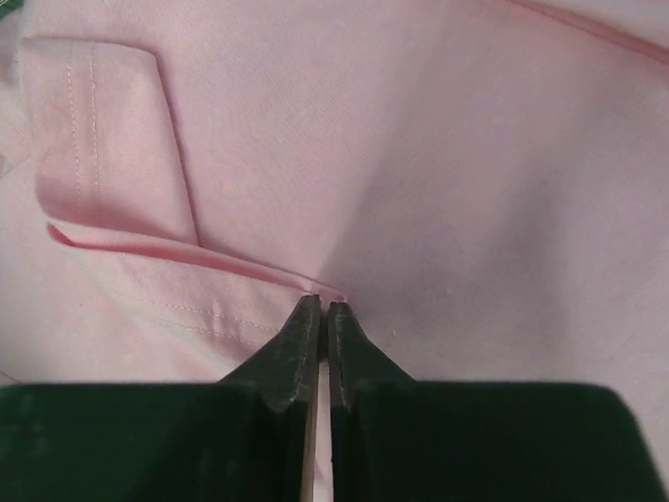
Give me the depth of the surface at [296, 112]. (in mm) 146 mm
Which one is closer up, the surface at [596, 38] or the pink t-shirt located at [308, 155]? the surface at [596, 38]
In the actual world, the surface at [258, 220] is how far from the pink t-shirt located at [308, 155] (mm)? 28 mm
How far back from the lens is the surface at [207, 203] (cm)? 15.8 cm
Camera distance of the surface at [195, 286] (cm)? 16.0 cm
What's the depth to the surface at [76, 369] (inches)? 7.3 in
